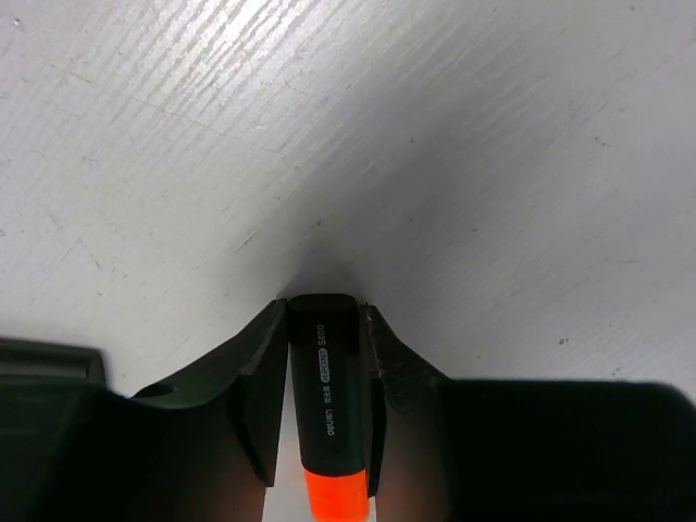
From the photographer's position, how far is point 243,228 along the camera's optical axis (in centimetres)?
13.9

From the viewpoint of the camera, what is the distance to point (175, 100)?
122mm

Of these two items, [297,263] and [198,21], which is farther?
[297,263]

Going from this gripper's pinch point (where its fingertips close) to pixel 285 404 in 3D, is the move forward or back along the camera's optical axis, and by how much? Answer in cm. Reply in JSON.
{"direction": "forward", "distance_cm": 2.3}

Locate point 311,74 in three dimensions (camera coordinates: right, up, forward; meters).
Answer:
(-0.008, 0.053, 0.119)

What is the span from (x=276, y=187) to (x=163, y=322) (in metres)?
0.07

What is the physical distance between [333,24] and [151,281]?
10.0cm

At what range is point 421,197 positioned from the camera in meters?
0.14

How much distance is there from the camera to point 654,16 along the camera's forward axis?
0.372ft

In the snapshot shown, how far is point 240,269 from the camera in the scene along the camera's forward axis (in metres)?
0.14

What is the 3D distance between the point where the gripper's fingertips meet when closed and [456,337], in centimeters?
5.0

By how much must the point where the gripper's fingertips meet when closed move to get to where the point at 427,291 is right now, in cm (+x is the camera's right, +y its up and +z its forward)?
(3.6, 0.7, 0.0)

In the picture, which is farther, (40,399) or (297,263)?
(297,263)

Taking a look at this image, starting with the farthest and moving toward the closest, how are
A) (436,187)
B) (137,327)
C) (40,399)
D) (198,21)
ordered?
(137,327)
(436,187)
(198,21)
(40,399)

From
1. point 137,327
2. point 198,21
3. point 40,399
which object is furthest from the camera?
point 137,327

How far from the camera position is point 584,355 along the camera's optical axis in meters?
0.16

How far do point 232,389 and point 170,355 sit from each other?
0.322 feet

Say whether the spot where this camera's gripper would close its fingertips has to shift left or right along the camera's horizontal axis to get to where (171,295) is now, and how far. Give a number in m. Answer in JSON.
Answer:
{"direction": "left", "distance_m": 0.054}

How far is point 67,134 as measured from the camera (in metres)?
0.12

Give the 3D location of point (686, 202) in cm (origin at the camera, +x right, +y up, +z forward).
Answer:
(11.2, 2.0, 13.6)

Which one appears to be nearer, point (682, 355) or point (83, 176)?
point (83, 176)

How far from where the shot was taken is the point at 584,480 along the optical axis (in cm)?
2.9

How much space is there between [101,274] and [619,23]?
174 millimetres

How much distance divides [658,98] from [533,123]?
0.04 meters

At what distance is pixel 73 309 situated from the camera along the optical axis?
152mm

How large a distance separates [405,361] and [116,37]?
0.372 feet

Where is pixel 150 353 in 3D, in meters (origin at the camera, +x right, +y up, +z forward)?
(-0.072, -0.034, 0.161)
